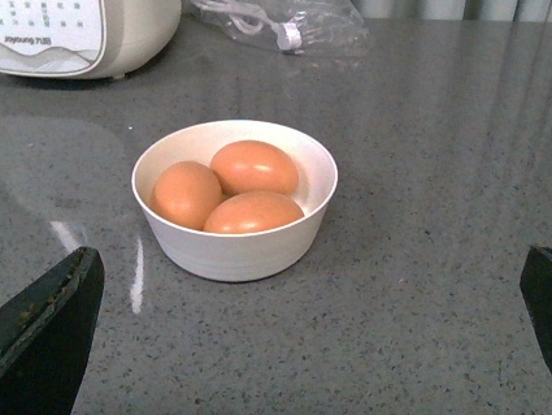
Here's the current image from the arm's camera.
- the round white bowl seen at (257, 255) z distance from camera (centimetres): 27.0
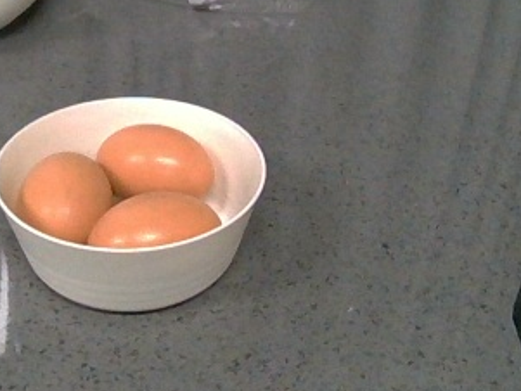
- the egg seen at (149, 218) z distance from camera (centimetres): 27.6
